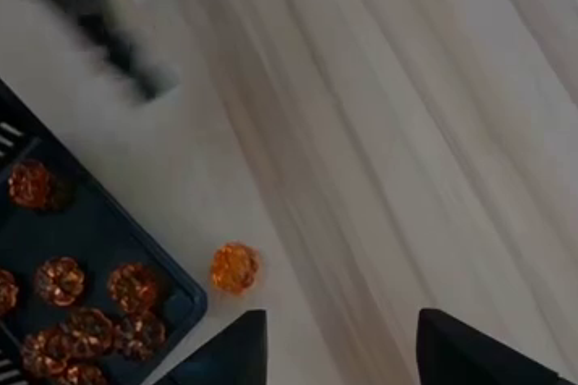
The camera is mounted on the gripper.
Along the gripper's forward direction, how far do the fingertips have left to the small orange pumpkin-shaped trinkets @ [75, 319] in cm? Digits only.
12.4
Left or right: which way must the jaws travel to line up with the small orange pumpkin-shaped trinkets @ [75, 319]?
left
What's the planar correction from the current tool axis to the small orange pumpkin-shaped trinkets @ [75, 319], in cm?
left by 11.2, down by 6.5
